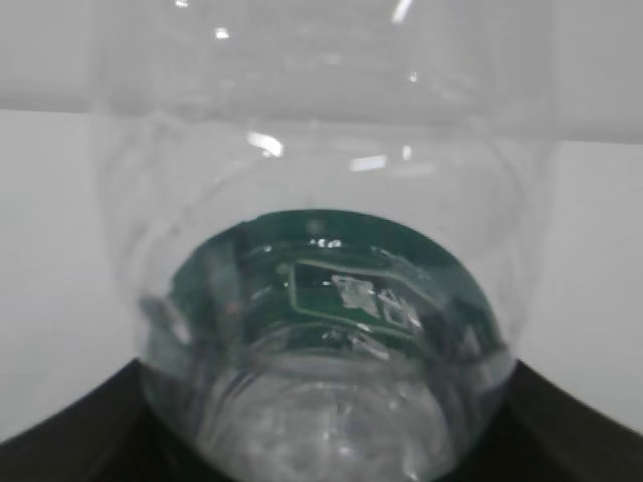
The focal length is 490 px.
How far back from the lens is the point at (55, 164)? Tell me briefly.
Somewhere near 11.8 inches.
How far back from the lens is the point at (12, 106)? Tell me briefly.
Somewhere near 15.2 inches.
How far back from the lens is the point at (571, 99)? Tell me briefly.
Somewhere near 12.5 inches.
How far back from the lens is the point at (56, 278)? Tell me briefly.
Somewhere near 8.3 inches.
